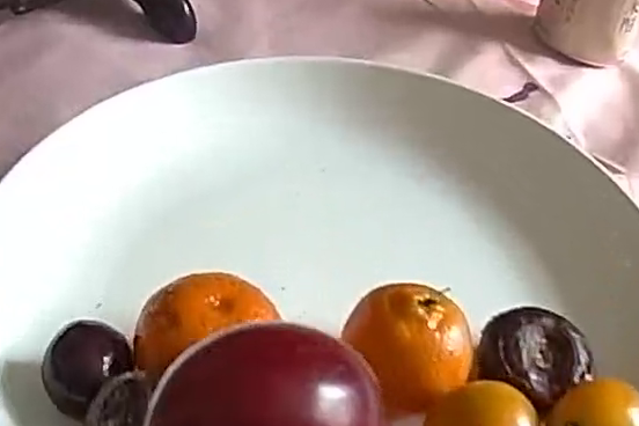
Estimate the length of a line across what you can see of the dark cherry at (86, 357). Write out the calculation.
Physical span ≈ 2.9 cm
Endpoints: (48, 398), (114, 330)
Span in pixels = sqrt((114 - 48)^2 + (398 - 330)^2) = 95 px
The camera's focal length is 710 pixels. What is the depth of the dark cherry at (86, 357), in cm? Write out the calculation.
Depth = focal length * physical span / span in pixels = 710 * 2.9 / 95 = 21.7 cm
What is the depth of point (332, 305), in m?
0.256
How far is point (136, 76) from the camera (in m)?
0.364
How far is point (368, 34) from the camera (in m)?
0.399
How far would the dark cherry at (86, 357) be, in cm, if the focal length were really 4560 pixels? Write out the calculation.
Depth = focal length * physical span / span in pixels = 4560 * 2.9 / 95 = 139.2 cm
